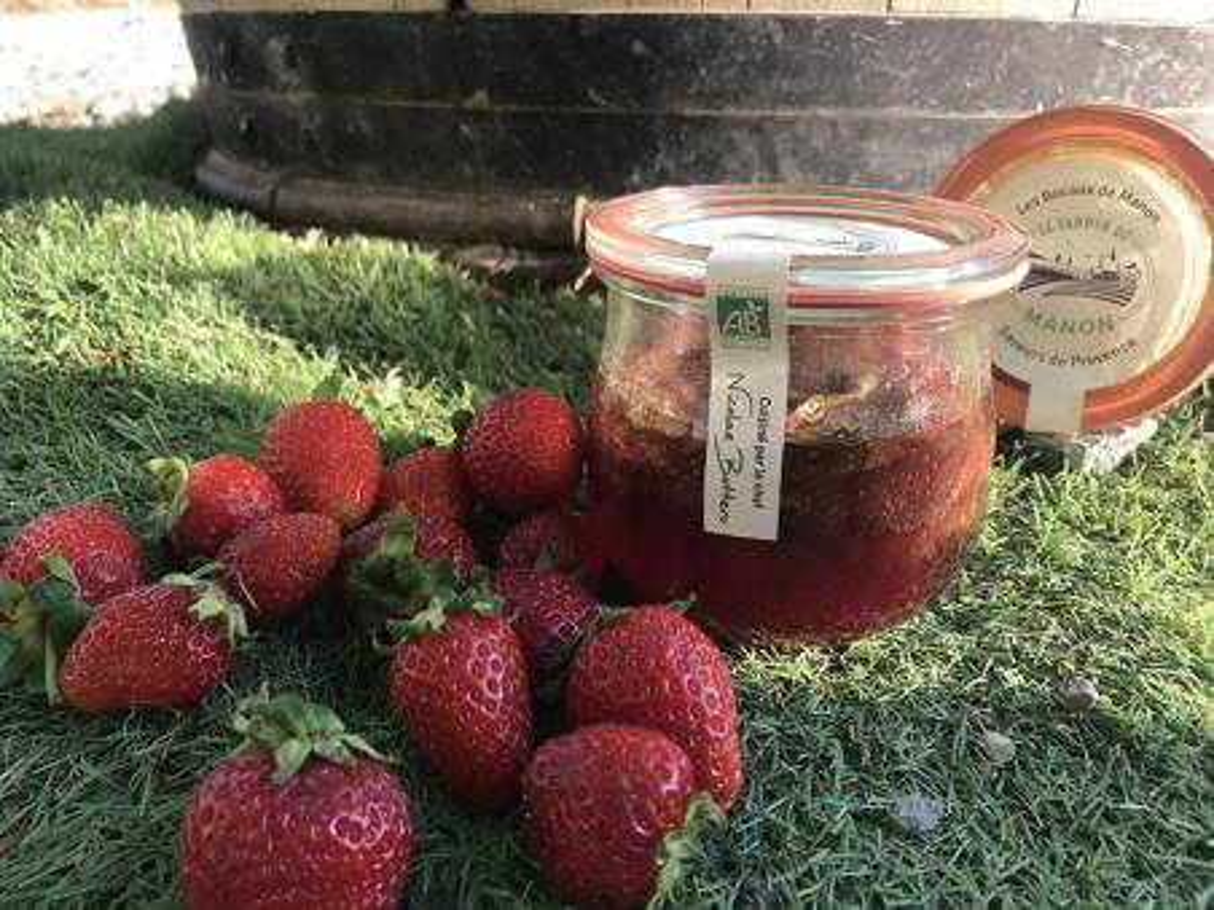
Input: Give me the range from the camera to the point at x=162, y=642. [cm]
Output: Roughly 29.5 centimeters.
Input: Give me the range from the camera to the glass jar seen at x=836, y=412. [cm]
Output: Roughly 30.4 centimeters.
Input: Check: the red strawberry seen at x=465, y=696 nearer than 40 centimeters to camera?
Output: Yep.
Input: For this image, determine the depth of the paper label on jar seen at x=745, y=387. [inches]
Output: Roughly 11.9 inches.
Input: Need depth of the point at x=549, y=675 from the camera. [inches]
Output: Roughly 11.8 inches.
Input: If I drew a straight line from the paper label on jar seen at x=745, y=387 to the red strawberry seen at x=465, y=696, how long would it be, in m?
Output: Roughly 0.079 meters.
